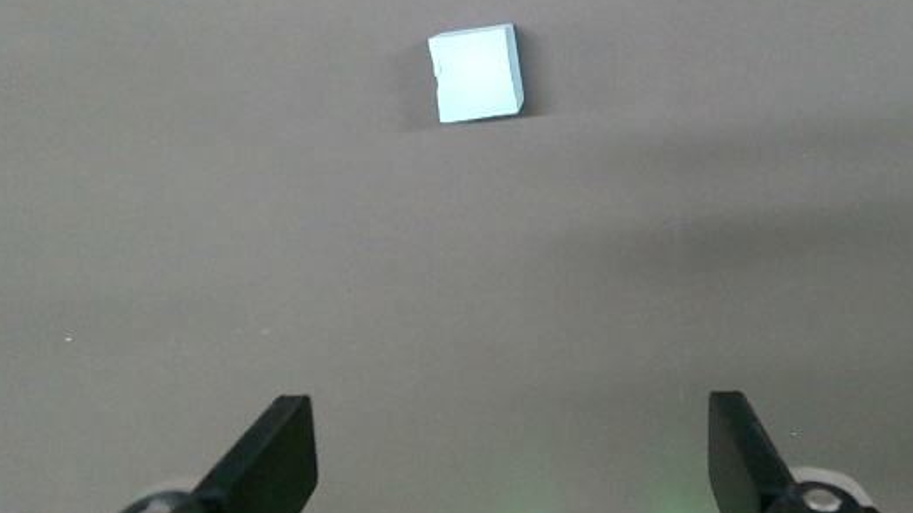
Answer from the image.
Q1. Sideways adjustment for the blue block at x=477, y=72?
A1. 4.9 centimeters left

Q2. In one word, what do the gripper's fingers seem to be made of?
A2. Plastic

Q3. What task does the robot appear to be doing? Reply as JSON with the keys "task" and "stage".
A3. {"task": "possibly picking up the small block", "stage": "not yet grasped"}

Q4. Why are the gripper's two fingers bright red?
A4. They aren't red; they're black.

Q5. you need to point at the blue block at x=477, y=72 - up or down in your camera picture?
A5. Up

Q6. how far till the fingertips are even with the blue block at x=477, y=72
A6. 34.3 centimeters

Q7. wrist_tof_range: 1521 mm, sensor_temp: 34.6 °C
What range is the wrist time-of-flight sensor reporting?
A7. The wrist time-of-flight sensor is reporting a range of 1521 mm.

